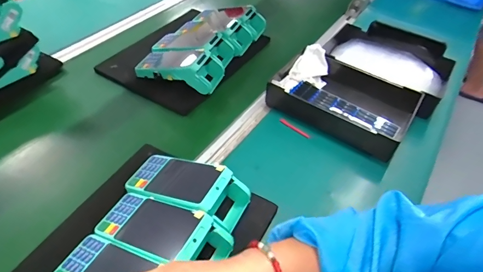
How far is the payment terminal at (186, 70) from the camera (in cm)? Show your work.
Edges: (145, 56), (223, 77)
Actual size ≈ 16.5 cm
Apparent size = √((223 - 145)² + (77 - 56)²) = 81 px
Focal length ≈ 340 px
Distance from the camera = focal length × actual size / apparent size = 340 × 16.5 / 81 = 69.3 cm
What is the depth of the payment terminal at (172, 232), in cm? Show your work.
Edges: (104, 216), (231, 250)
Actual size ≈ 16.8 cm
Apparent size = √((231 - 104)² + (250 - 216)²) = 131 px
Distance from the camera = focal length × actual size / apparent size = 340 × 16.8 / 131 = 43.6 cm
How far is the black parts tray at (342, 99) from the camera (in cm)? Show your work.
Edges: (279, 70), (406, 131)
Actual size ≈ 27.2 cm
Apparent size = √((406 - 279)² + (131 - 70)²) = 141 px
Distance from the camera = focal length × actual size / apparent size = 340 × 27.2 / 141 = 65.6 cm
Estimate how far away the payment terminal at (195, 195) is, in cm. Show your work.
Edges: (141, 165), (247, 206)
Actual size ≈ 16.2 cm
Apparent size = √((247 - 141)² + (206 - 165)²) = 114 px
Distance from the camera = focal length × actual size / apparent size = 340 × 16.2 / 114 = 48.3 cm
